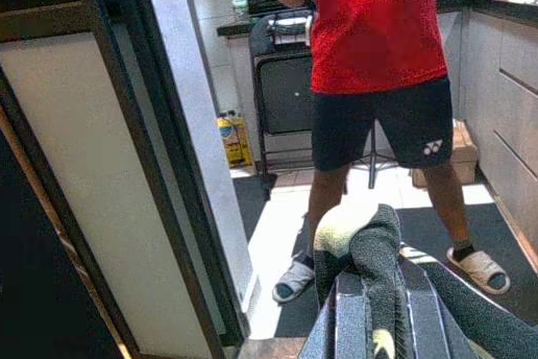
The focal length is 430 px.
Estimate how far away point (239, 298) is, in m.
1.194
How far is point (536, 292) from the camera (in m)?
1.253
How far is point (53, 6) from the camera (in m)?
0.764
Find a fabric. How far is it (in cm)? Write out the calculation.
Pixel: (428, 140)
Edges: (311, 133), (452, 120)
Size in pixels = √((452 - 311)² + (133 - 120)²) = 142 px
Actual size ≈ 38.3 cm
Distance from the camera = focal length · actual size / size in pixels = 430 · 38.3 / 142 = 116.0 cm
